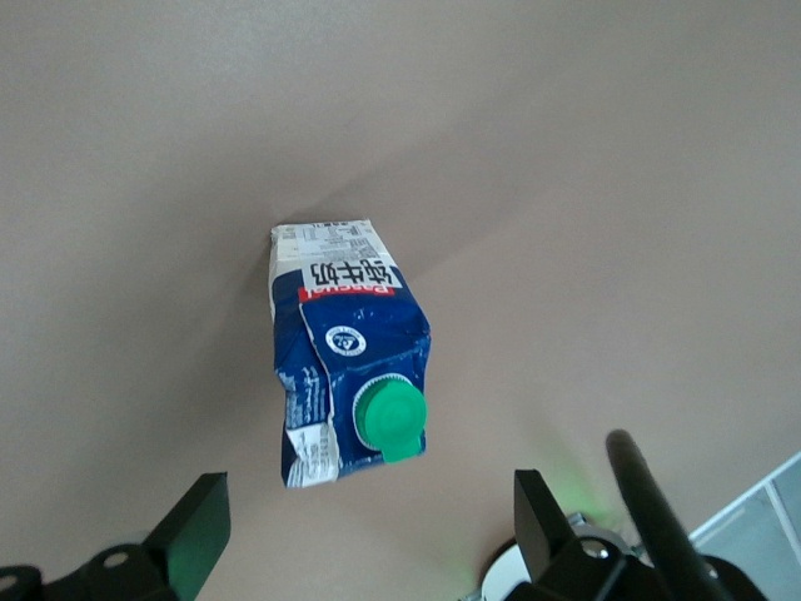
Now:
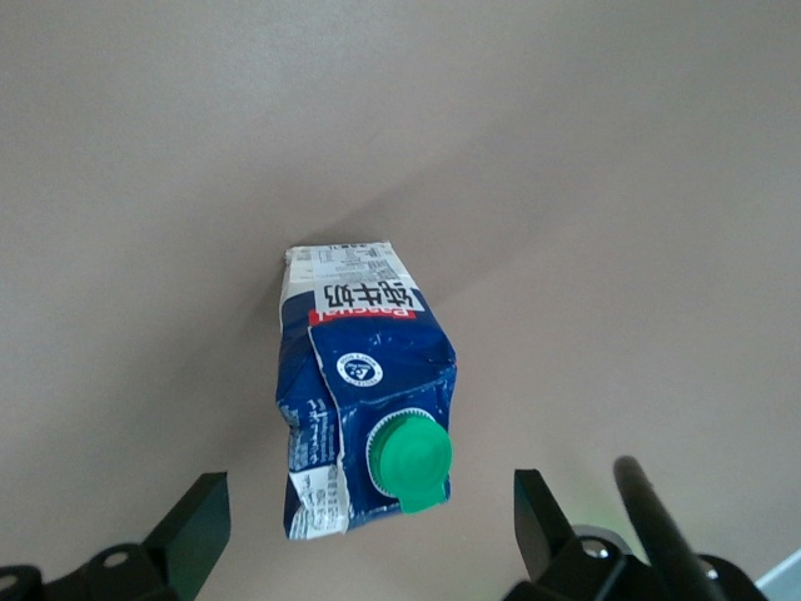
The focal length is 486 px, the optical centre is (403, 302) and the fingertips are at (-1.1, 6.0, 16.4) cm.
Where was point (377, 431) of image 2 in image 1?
[362, 394]
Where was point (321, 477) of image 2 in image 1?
[314, 434]
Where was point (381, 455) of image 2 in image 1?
[365, 414]
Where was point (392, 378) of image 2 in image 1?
[374, 348]
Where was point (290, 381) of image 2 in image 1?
[286, 352]
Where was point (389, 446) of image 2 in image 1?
[373, 406]
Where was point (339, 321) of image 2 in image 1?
[326, 298]
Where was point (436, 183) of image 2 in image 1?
[412, 164]
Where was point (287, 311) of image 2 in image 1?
[277, 288]
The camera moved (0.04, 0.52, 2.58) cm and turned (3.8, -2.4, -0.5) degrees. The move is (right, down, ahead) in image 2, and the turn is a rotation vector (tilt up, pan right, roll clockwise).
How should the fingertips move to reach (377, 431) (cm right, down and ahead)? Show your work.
Match in image 1: (362, 394)
Lens distortion: small
With the camera's turn undone = (362, 394) rotated by (-3.8, 2.4, 0.5) degrees = (381, 427)
Disparity in x = 381 − 377 = 4 px, too small to triangulate
Depth by eye ≈ 17.8 cm
Right of the camera = (x − centre x) × depth ÷ focal length = (377 − 403) × 17.8 ÷ 486 = -1.0 cm
Down from the camera = (y − centre y) × depth ÷ focal length = (431 − 302) × 17.8 ÷ 486 = 4.7 cm
From the fingertips = (right, down, depth) − fingertips = (-1.0, 4.7, 17.8) − (-1.1, 6.0, 16.4) = (0.1, -1.3, 1.4) cm
Is that point where the fingertips would close? no
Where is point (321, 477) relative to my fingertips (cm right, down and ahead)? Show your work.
Match in image 1: (314, 434)
Lens distortion: small
With the camera's turn undone = (314, 434) rotated by (-3.8, 2.4, 0.5) degrees = (332, 468)
Disparity in x = 332 − 321 = 11 px
Pixels from centre = 332 − 403 = -71 px
Depth = (focal length × move right − pixels from centre × move ahead) ÷ disparity = (486 × 0.04 − (-71) × 2.58) ÷ 11 = (19.44 − (-183.18)) ÷ 11 = 202.62 ÷ 11 = 18.4 cm
Right of the camera = (x − centre x) × depth ÷ focal length = (321 − 403) × 18.4 ÷ 486 = -3.1 cm
Down from the camera = (y − centre y) × depth ÷ focal length = (477 − 302) × 18.4 ÷ 486 = 6.6 cm
From the fingertips = (right, down, depth) − fingertips = (-3.1, 6.6, 18.4) − (-1.1, 6.0, 16.4) = (-2.0, 0.6, 2.0) cm
Is that point where the fingertips would close? no
